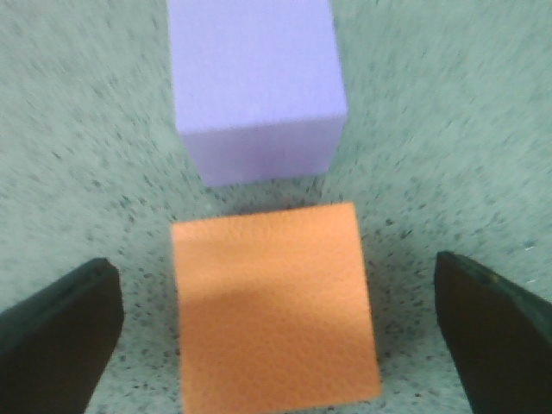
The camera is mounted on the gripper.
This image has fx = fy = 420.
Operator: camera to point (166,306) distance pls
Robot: Maybe 19.0cm.
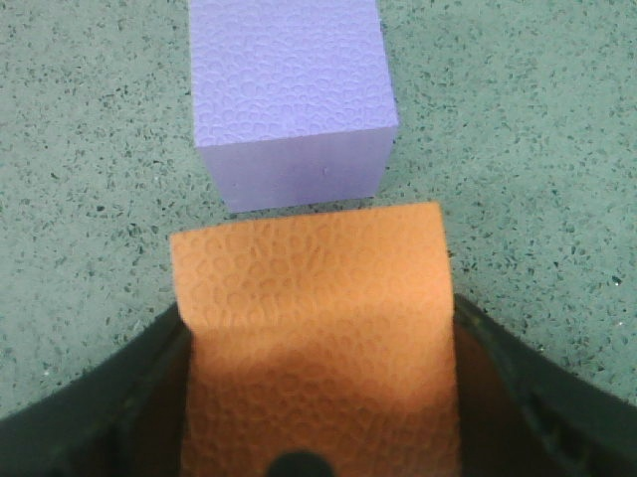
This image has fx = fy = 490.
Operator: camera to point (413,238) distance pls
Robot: Maybe 10.5cm.
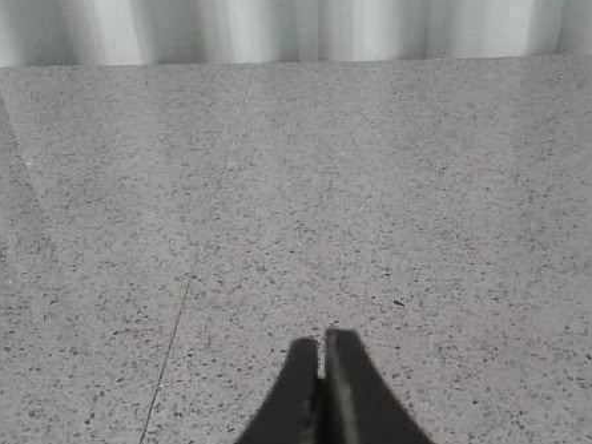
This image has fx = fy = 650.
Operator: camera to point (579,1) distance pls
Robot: Maybe 64.4cm.
